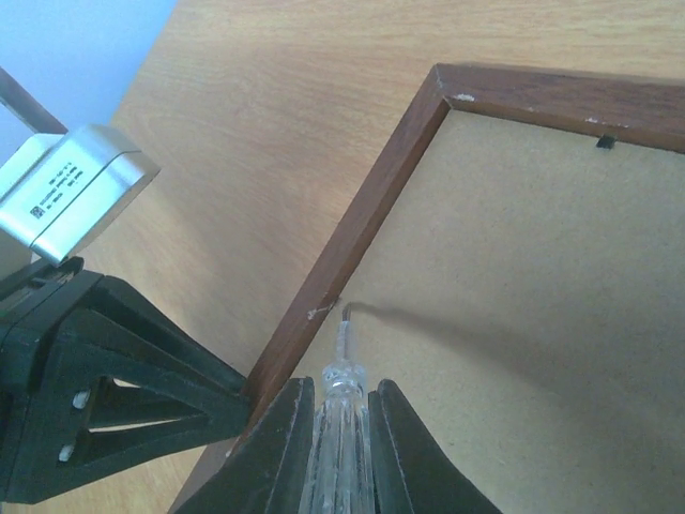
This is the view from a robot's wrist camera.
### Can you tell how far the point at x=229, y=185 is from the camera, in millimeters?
approx. 287 millimeters

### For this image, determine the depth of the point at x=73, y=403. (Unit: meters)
approx. 0.141 meters

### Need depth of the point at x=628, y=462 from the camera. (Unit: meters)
approx. 0.103 meters

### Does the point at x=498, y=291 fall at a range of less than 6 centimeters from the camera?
no

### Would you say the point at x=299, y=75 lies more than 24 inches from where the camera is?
no

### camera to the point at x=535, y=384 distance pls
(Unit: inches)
approx. 4.8 inches

